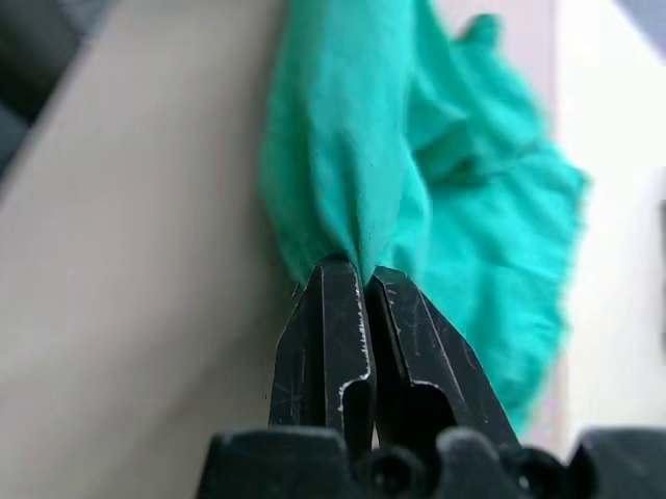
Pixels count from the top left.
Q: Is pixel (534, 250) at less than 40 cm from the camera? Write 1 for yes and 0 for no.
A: 1
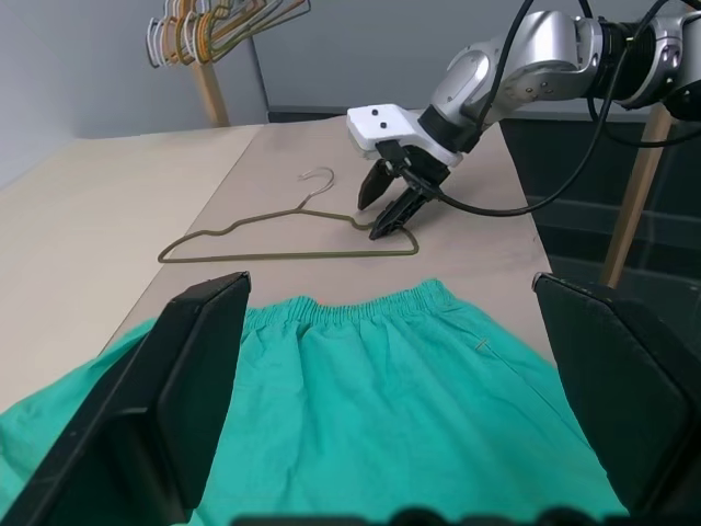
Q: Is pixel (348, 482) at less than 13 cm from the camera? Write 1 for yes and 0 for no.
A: 0
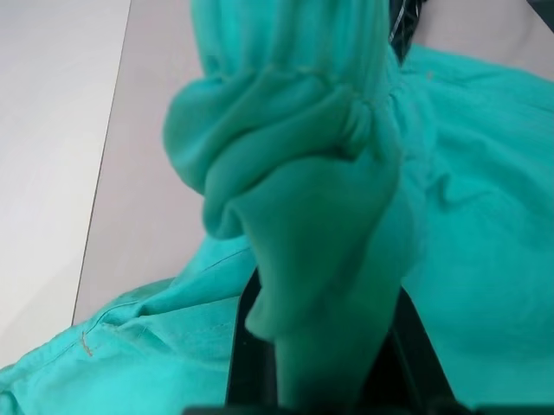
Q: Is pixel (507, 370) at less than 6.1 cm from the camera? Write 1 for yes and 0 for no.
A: 0
